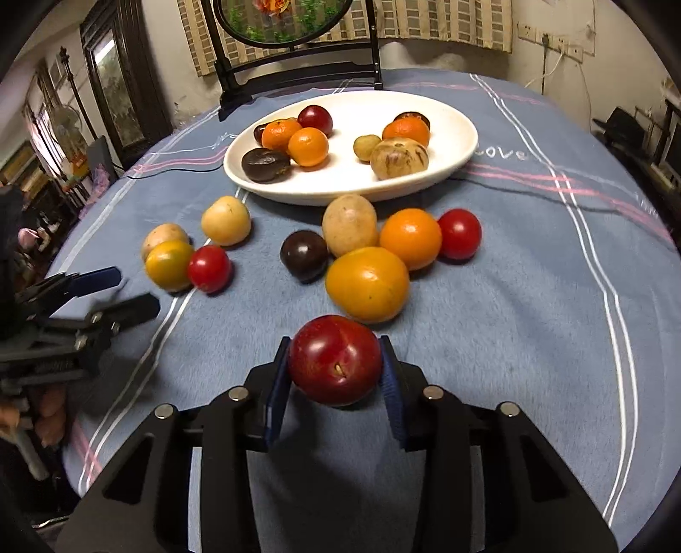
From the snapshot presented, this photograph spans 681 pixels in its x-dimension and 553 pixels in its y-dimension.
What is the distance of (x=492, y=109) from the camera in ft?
0.945

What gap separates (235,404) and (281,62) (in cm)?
135.4

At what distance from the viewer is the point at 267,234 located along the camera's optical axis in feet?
0.627

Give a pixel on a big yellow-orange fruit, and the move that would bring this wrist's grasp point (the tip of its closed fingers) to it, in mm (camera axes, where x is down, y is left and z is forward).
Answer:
(368, 283), offset (-34, -13, -15)

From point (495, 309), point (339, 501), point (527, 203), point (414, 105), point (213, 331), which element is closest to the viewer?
point (339, 501)

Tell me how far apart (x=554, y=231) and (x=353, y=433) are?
0.199 metres

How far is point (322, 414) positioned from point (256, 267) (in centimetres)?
10.7

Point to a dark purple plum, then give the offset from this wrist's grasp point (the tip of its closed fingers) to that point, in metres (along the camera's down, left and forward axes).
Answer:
(304,255), offset (-0.049, 0.019, 0.017)

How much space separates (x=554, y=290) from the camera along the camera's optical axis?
0.124 metres

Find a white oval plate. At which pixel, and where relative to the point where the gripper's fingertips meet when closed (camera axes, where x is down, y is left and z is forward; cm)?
[447,141], offset (-17.7, -11.2, 9.6)

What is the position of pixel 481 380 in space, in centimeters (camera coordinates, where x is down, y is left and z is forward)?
(5.0, -7.0, 10.7)

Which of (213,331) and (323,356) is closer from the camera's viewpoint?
(323,356)

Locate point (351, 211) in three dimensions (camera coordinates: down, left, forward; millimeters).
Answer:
(-38, -8, 145)

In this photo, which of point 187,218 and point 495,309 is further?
point 187,218

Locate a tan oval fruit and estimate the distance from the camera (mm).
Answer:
[350,226], 143 mm

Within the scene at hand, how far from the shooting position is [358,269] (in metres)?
0.118

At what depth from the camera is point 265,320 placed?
147mm

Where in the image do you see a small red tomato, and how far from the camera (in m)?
(460, 234), 0.136 m

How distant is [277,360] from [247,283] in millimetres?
83

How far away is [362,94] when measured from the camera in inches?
11.65

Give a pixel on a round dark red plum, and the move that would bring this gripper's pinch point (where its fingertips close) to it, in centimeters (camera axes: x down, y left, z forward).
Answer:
(336, 362), offset (-0.5, 0.1, -3.6)

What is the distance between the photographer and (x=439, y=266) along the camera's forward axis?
0.150 metres

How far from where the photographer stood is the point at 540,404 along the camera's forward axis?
0.090 metres
